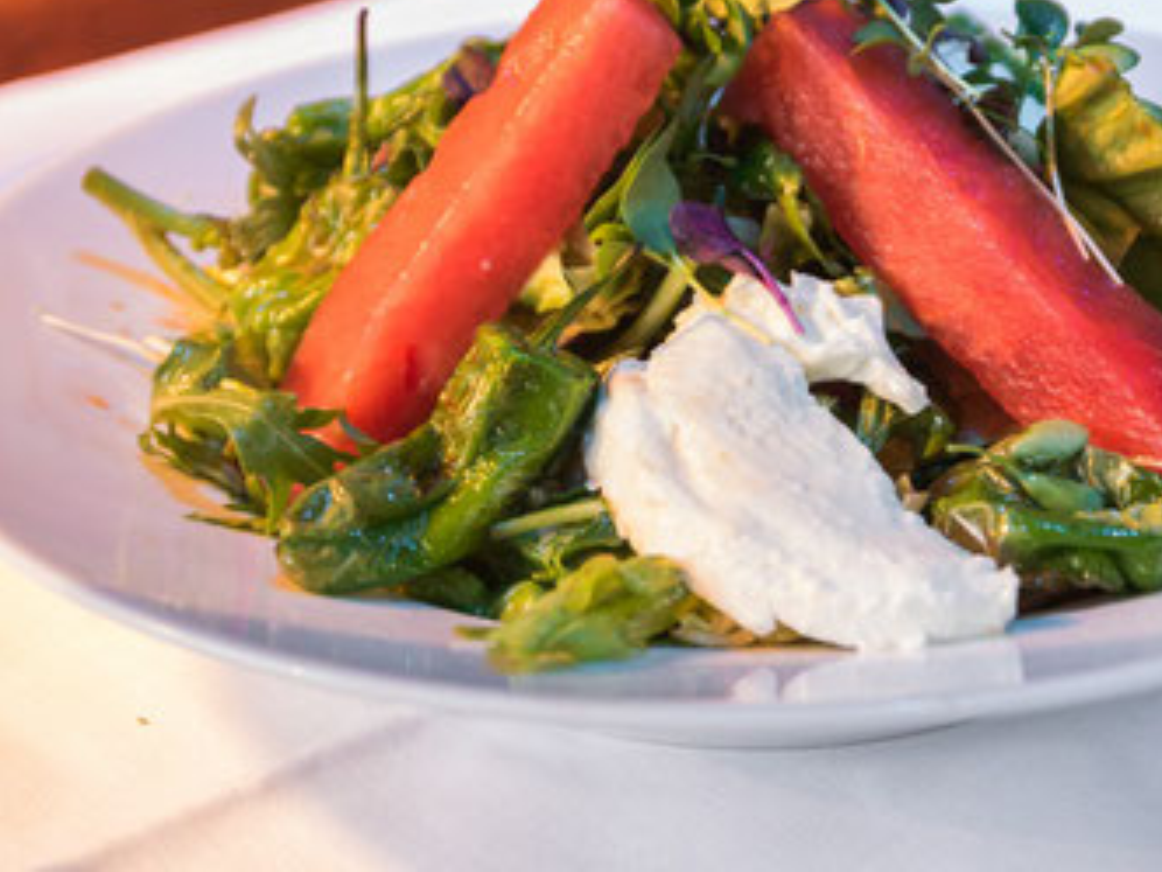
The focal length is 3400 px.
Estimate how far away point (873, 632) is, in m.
0.47
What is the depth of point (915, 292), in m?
0.54
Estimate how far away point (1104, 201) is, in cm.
54.8
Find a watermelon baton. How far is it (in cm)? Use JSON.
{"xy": [992, 264], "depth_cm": 52.9}
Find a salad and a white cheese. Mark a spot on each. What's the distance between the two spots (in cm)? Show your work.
Salad: at (768, 316), depth ~ 51.3 cm
White cheese: at (775, 499), depth ~ 48.1 cm
Gap across the image ~ 2.4 cm
Depth gap = 51.3 - 48.1 = 3.2 cm
Distance = sqrt(gap across the image**2 + depth gap**2) = sqrt(2.4**2 + 3.2**2) = 4.0 cm
